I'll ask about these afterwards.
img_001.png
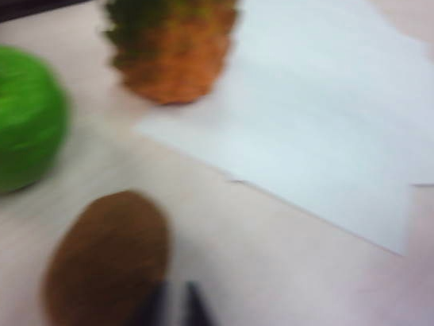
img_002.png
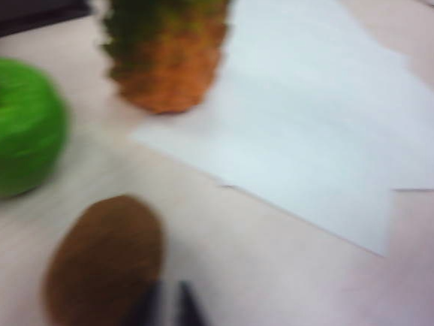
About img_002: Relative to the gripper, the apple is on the left.
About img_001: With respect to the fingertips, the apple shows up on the left side of the frame.
